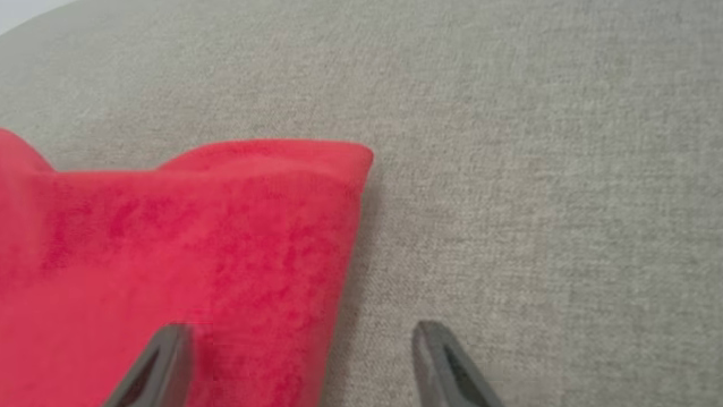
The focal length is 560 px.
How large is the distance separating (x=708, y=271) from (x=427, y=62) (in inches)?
3.74

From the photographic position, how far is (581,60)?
14.6 centimetres

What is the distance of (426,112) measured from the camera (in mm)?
155

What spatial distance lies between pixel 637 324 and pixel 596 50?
0.246 feet

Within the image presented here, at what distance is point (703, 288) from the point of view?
100 mm

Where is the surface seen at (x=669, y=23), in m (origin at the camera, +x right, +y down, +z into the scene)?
(0.073, -0.042, 0.142)

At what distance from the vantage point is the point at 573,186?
12.3 centimetres

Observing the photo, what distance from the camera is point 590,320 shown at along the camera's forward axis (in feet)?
0.337

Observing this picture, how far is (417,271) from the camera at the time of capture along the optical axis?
123 mm

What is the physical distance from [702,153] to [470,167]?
46 millimetres

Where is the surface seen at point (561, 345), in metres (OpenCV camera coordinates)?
(0.036, 0.026, 0.101)

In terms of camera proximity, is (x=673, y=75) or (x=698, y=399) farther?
(x=673, y=75)

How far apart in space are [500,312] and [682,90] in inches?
2.55

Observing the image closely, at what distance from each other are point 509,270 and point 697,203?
0.036m

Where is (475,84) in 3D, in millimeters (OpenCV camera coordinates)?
(30, -31, 155)

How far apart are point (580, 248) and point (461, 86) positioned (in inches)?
2.40

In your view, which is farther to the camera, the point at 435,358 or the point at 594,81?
the point at 594,81

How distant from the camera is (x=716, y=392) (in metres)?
0.088

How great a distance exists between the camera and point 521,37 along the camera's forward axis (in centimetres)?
16.0

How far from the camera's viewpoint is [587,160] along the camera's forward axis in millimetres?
126
